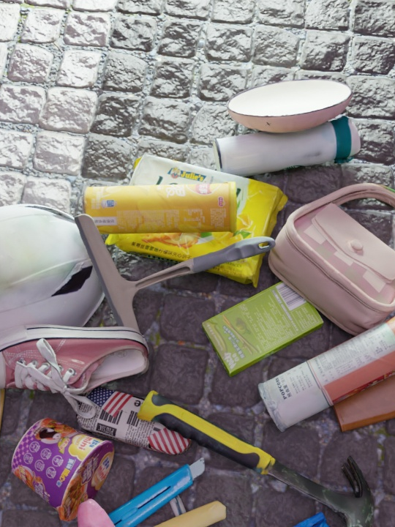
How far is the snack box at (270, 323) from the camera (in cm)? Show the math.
Edge pixels: (219, 358), (313, 306)
Physical size across the line of sight ≈ 15.5 cm
Apparent size = sqrt((313 - 219)^2 + (358 - 306)^2) = 107 px
Focal length ≈ 670 px
Distance from the camera = focal length * physical size / apparent size = 670 * 15.5 / 107 = 97.1 cm
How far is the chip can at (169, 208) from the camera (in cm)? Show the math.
Edge pixels: (84, 210), (236, 206)
Physical size across the line of sight ≈ 21.4 cm
Apparent size = sqrt((236 - 84)^2 + (210 - 206)^2) = 152 px
Distance from the camera = focal length * physical size / apparent size = 670 * 21.4 / 152 = 94.3 cm
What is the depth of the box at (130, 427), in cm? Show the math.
Edge pixels: (77, 416), (186, 449)
Physical size across the line of sight ≈ 15.7 cm
Apparent size = sqrt((186 - 77)^2 + (449 - 416)^2) = 114 px
Distance from the camera = focal length * physical size / apparent size = 670 * 15.7 / 114 = 92.3 cm
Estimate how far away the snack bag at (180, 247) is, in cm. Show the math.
Edge pixels: (128, 184), (275, 224)
Physical size across the line of sight ≈ 22.9 cm
Apparent size = sqrt((275 - 128)^2 + (224 - 184)^2) = 152 px
Distance from the camera = focal length * physical size / apparent size = 670 * 22.9 / 152 = 100.9 cm
